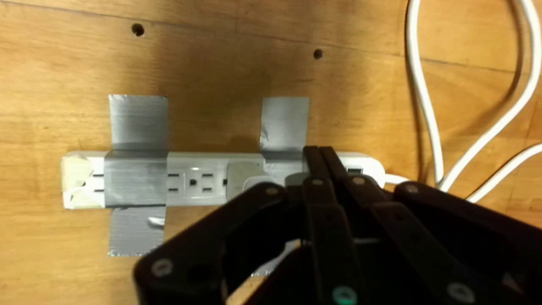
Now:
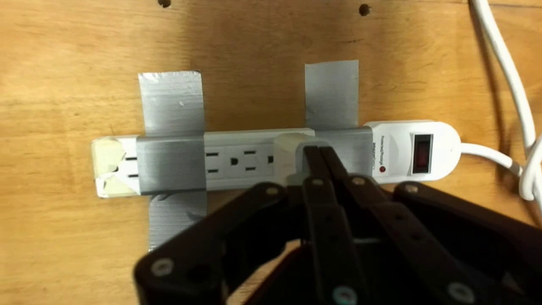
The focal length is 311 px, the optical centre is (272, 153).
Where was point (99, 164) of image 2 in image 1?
[67, 179]
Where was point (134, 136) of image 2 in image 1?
[103, 154]
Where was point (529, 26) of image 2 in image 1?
[451, 80]
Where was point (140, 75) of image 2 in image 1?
[111, 96]
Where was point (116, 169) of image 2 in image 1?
[83, 184]
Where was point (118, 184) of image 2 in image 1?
[84, 198]
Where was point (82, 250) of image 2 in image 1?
[44, 251]
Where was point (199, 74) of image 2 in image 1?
[166, 99]
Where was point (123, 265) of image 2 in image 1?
[82, 266]
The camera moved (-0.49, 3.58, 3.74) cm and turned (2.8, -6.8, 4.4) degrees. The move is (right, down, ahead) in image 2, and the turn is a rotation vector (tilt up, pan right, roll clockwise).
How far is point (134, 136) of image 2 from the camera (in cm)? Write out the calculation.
Match in image 1: (103, 154)
Lens distortion: small
Without the rotation = (103, 154) rotated by (-2.8, 6.8, -4.4) degrees = (149, 180)
Shift in y = 180 - 136 = 44 px
Pixels from centre = 180 - 153 = 27 px
Depth = (focal length × move down - pixels from centre × move ahead) / shift = (311 × 3.58 - 27 × 3.74) / 44 = (1113.38 - 100.98) / 44 = 1012.4 / 44 = 23.0 cm
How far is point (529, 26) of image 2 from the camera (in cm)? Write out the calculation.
Match in image 1: (451, 80)
Lens distortion: small
Without the rotation = (451, 80) rotated by (-2.8, 6.8, -4.4) degrees = (495, 75)
Shift in y = 75 - 26 = 49 px
Pixels from centre = 75 - 153 = -78 px
Depth = (focal length × move down - pixels from centre × move ahead) / shift = (311 × 3.58 - (-78) × 3.74) / 49 = (1113.38 - (-291.72)) / 49 = 1405.1 / 49 = 28.7 cm
